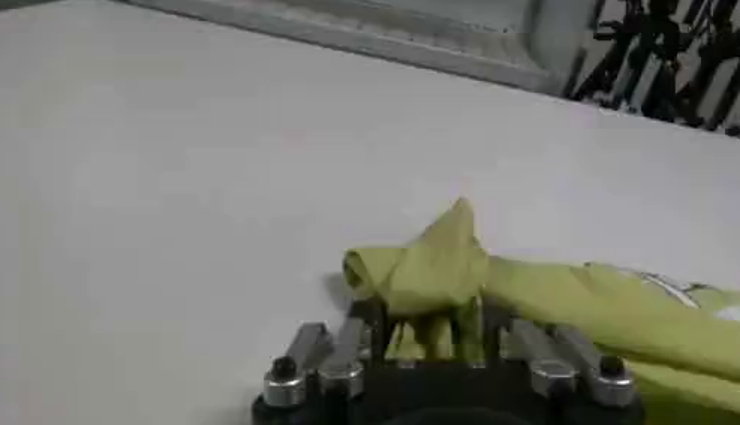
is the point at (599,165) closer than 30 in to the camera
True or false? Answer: true
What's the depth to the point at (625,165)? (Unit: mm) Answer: 450
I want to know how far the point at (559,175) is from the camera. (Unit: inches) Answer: 15.6
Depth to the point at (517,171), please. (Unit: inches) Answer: 15.1
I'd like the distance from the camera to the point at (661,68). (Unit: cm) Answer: 101.8
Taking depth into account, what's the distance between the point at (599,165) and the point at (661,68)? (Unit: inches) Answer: 30.3
